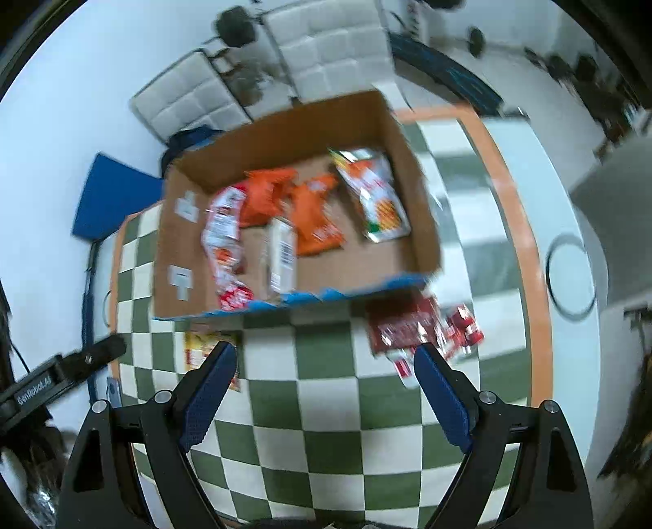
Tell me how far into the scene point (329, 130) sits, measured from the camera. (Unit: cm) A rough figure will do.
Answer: Looks like 31 centimetres.
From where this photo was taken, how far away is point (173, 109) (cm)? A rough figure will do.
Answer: 71 centimetres from the camera.
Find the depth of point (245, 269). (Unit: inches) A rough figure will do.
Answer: It's 14 inches away.
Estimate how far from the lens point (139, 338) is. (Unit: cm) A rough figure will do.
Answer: About 41 centimetres from the camera.
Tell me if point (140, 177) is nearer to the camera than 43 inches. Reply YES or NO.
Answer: YES
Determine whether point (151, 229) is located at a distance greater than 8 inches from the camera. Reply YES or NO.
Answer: YES
